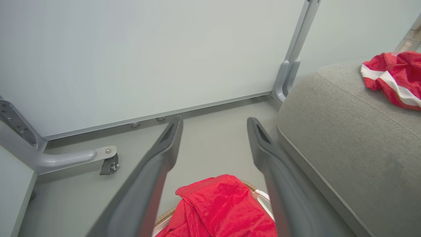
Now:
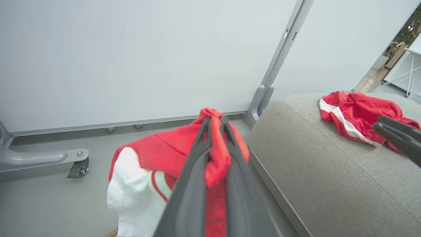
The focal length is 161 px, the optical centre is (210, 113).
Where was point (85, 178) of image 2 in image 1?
[116, 174]
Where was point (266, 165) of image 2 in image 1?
[300, 147]
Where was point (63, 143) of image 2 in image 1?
[93, 142]
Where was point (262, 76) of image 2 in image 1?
[285, 50]
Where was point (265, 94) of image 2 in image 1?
[290, 70]
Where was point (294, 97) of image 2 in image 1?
[329, 68]
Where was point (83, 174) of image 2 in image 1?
[114, 170]
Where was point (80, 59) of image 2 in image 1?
[94, 57]
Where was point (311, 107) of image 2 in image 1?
[351, 76]
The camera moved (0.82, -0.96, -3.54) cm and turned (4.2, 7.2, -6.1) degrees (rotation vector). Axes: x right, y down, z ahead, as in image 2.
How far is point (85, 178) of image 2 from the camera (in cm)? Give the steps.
In image 1: (116, 174)
Lens distortion: too large to triangulate
Depth by eye ≈ 48.5 cm
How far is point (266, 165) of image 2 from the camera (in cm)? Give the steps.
In image 1: (300, 147)
Lens distortion: small
With the camera's turn undone = (300, 147) rotated by (-4.2, -7.2, 6.1) degrees = (272, 165)
Parallax in x = 272 − 266 = 6 px, too small to triangulate
Depth by eye ≈ 52.5 cm
